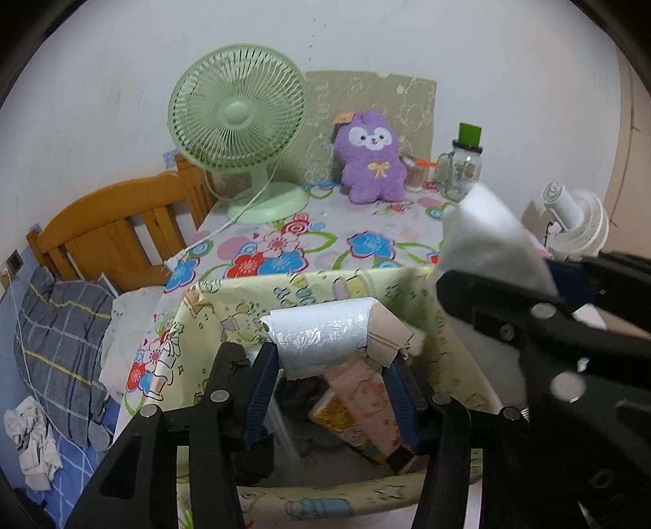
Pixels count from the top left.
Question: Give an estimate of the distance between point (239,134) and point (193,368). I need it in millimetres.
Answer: About 313 mm

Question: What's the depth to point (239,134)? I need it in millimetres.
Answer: About 298 mm

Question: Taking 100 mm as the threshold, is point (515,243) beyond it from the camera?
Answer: Nope

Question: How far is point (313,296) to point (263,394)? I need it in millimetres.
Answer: About 108 mm

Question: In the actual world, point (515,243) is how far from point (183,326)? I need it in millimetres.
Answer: About 195 mm

